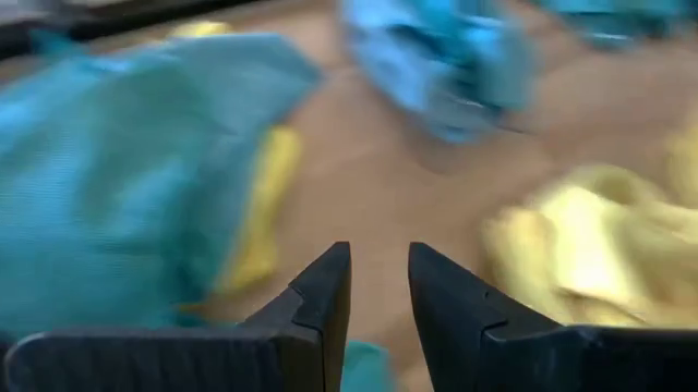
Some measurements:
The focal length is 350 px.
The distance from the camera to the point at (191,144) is 23.2 centimeters.
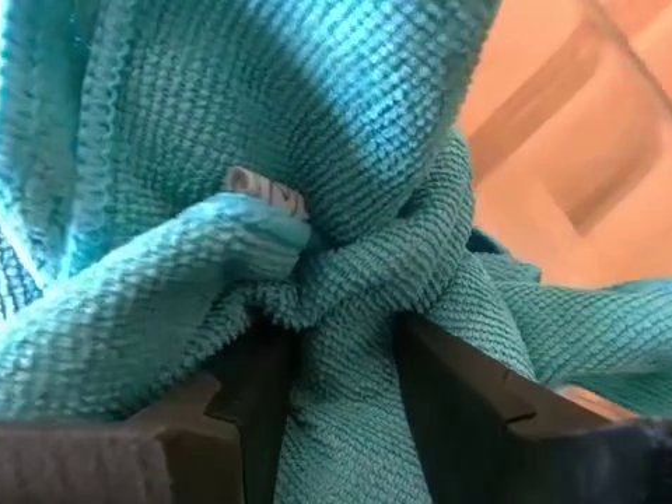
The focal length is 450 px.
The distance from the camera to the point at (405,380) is 9.5 centimeters.
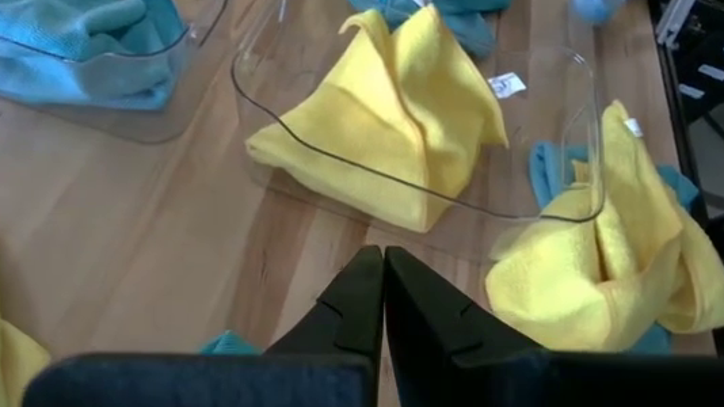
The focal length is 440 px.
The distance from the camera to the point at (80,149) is 32.5 centimeters.
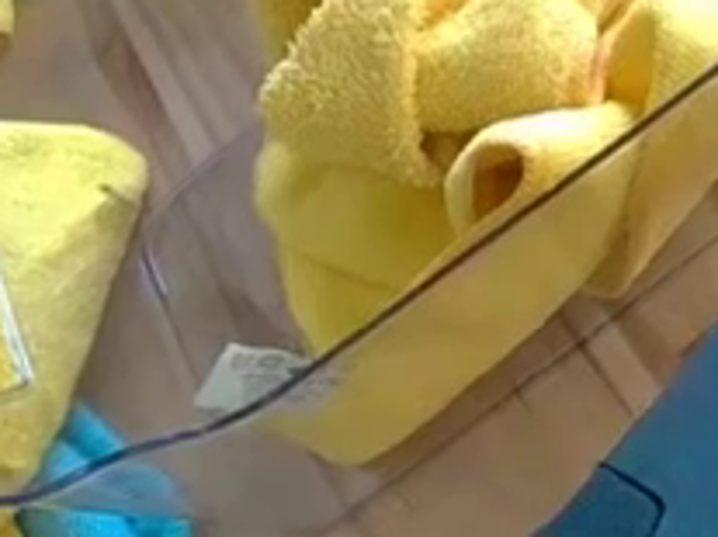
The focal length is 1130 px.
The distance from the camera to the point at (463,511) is 32.6 centimeters.
